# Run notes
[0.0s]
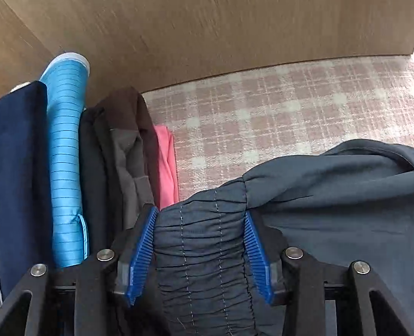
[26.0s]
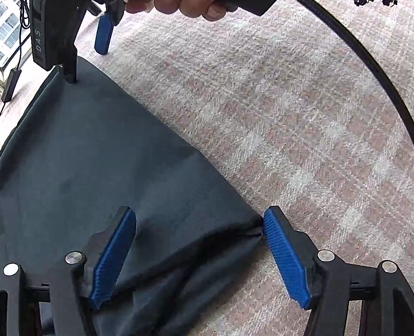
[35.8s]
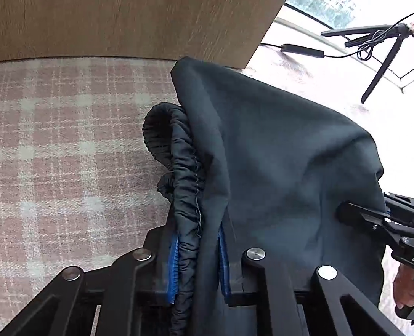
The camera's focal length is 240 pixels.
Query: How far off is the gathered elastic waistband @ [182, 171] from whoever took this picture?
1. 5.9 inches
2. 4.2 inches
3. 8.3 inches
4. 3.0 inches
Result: 2.
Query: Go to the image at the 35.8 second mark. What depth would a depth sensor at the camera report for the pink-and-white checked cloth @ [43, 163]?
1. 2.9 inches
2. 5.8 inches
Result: 2.
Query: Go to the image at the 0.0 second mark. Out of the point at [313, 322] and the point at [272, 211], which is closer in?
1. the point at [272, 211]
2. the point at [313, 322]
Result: 2.
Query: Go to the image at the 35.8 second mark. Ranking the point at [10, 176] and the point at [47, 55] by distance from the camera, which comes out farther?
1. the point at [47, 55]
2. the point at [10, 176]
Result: 1.
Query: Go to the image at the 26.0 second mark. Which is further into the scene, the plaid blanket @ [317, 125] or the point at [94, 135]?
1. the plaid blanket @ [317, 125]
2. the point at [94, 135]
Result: 2.
